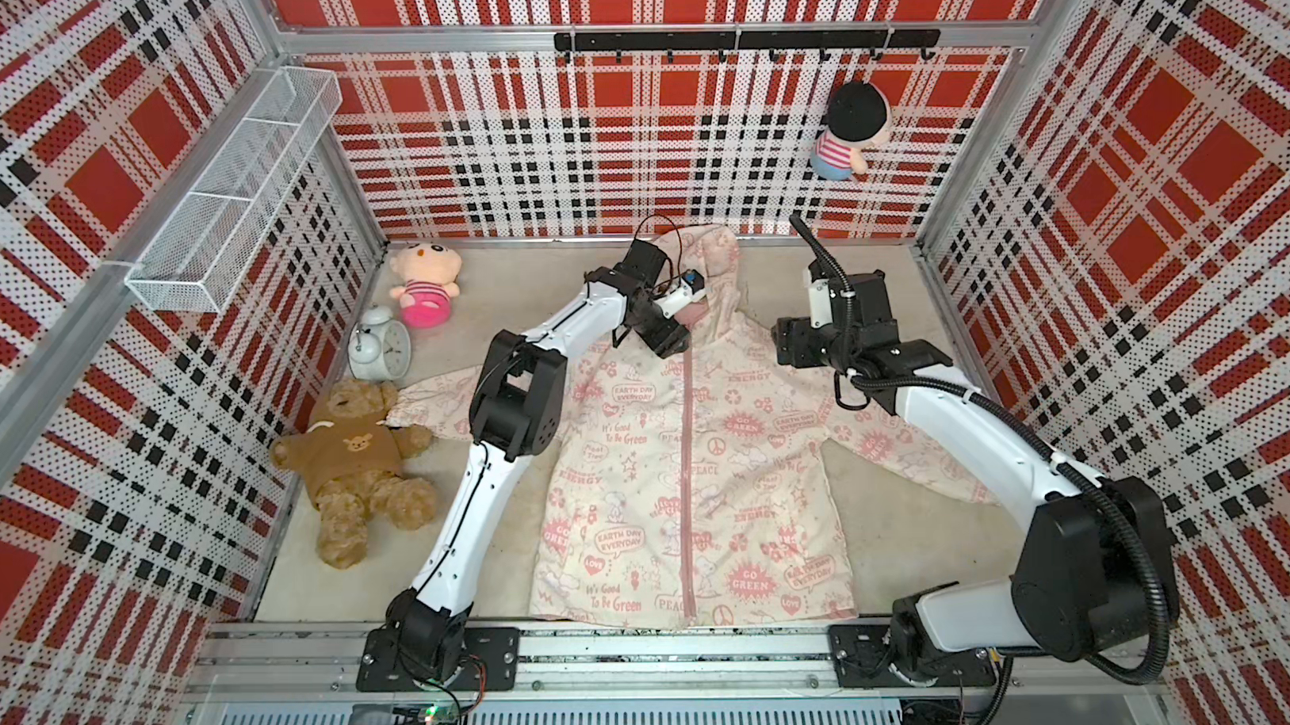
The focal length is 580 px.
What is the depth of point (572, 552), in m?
0.829
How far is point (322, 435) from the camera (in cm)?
86.6
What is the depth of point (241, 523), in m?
0.849
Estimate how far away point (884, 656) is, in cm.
74.3
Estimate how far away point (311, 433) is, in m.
0.873
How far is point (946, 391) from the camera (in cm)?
56.3
